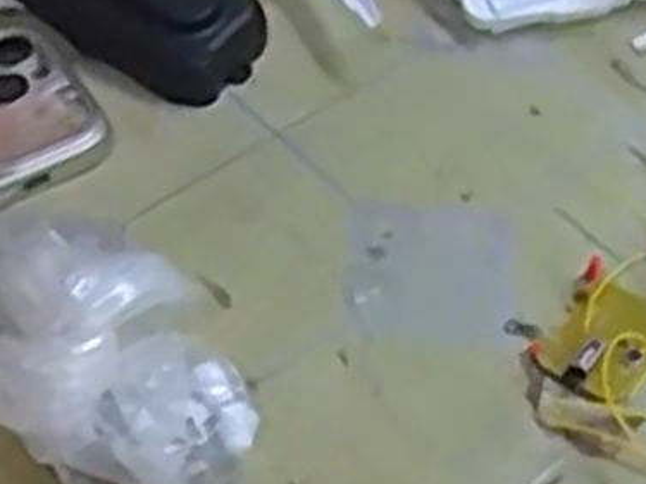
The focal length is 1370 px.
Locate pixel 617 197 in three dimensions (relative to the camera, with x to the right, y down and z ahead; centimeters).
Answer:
(10.1, -1.5, 46.4)

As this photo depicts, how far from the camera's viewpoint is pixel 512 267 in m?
0.451

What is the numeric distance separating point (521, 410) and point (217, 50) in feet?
0.606

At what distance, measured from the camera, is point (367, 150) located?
0.498 meters

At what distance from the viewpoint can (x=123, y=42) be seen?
0.510m

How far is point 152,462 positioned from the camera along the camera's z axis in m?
0.382

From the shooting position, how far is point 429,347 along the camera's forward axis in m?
0.435

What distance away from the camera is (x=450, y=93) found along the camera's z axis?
1.677 ft

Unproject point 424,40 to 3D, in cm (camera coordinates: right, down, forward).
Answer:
(4.0, -7.8, 53.1)

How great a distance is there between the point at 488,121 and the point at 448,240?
2.32 inches

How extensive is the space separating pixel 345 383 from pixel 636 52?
0.183 metres

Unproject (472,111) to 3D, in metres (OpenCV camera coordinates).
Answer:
(0.055, -0.048, 0.502)

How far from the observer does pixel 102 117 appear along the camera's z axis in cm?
50.4

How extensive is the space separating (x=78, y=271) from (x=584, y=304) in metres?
0.158

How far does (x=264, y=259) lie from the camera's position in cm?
46.5

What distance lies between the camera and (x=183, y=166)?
0.494 metres

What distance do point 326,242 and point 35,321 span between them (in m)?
0.111

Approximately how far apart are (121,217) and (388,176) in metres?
0.093
